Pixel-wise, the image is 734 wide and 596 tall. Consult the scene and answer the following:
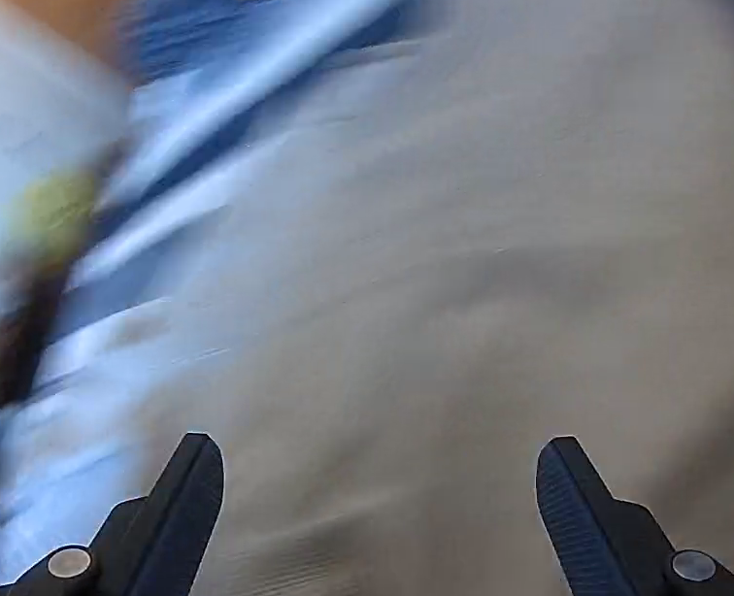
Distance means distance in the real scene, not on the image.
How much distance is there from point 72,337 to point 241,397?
1.874 feet

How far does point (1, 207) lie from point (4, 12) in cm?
90.3

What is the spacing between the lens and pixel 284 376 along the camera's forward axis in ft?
1.060

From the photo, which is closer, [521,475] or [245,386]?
[521,475]

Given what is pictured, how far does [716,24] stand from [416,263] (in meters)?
0.188

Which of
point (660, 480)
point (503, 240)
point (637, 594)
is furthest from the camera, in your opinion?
point (503, 240)

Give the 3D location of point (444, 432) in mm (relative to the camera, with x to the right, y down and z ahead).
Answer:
(30, 53, 229)

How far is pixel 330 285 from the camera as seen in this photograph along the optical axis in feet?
1.085

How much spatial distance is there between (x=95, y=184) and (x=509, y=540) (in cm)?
255.4

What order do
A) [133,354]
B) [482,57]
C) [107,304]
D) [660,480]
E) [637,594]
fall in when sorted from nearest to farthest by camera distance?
[637,594], [660,480], [482,57], [133,354], [107,304]

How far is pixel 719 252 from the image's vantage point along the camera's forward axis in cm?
18.3

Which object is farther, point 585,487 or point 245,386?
point 245,386

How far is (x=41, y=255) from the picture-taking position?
1.634 meters

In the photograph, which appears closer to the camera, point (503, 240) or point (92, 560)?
point (92, 560)

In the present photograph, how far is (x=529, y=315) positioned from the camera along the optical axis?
22.4 centimetres

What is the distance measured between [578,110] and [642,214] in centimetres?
7.3

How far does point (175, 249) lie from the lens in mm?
596

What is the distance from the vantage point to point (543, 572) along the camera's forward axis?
16.8cm

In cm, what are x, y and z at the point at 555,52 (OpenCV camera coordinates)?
(10.1, -13.1, 28.8)

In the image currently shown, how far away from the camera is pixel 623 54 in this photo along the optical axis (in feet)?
0.829

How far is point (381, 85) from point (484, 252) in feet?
0.602

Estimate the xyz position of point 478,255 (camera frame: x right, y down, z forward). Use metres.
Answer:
(0.049, -0.019, 0.260)

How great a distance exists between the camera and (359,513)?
0.790 feet
